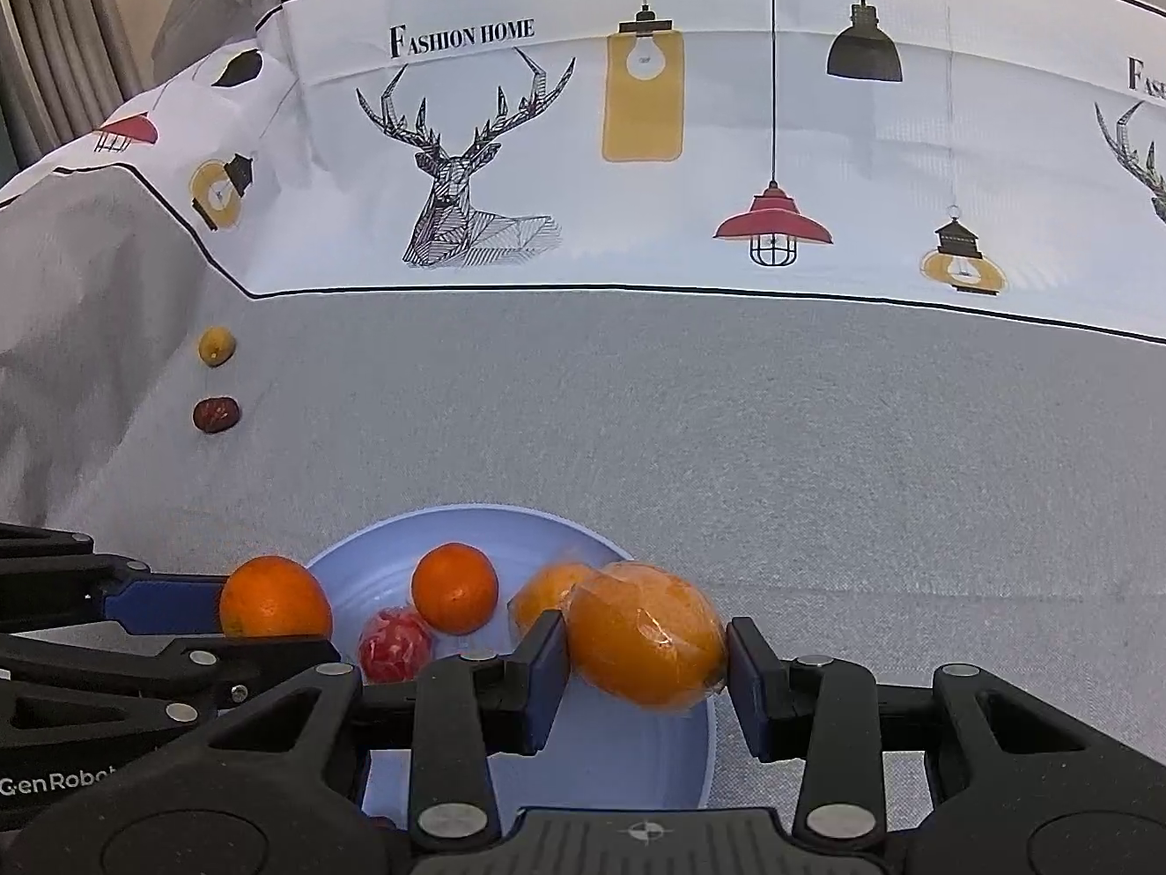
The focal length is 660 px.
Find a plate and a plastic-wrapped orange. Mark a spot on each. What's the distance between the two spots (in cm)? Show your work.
Plate: pixel (612, 753), depth ≈ 22.8 cm
Plastic-wrapped orange: pixel (642, 634), depth ≈ 13.2 cm
Difference in the image plane ≈ 7.2 cm
Depth difference = 22.8 − 13.2 = 9.6 cm
Straight-line distance = √(difference in the image plane² + depth difference²) = √(7.2² + 9.6²) = 12.0 cm
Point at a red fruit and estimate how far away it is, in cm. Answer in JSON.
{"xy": [397, 646], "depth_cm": 23.7}
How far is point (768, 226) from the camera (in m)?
0.438
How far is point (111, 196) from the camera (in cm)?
32.9
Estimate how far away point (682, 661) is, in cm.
13.1
